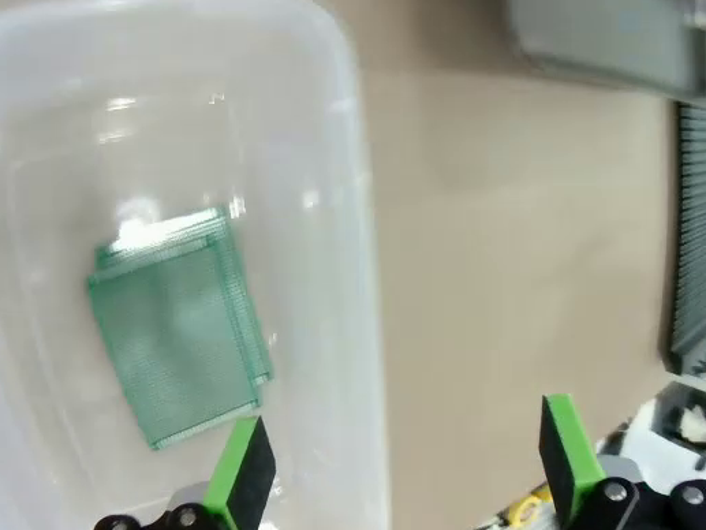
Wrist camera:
Operator: How far is the spot at 410,111 from me, looking through this camera (inches)?
Robot: 13.6
Operator: Give an estimate of the distance between the spot at 688,433 and the spot at 561,298. (Unit: inches)
Robot: 113.6
Operator: Which is closest to the camera between the spot at 688,433 and the spot at 561,298?
Robot: spot at 561,298
Operator: how far is the spot at 598,469 from the spot at 247,90 in real life
(Unit: inches)
Robot: 10.7
Operator: which is nearer, the spot at 474,495 or the spot at 189,294
Robot: spot at 189,294
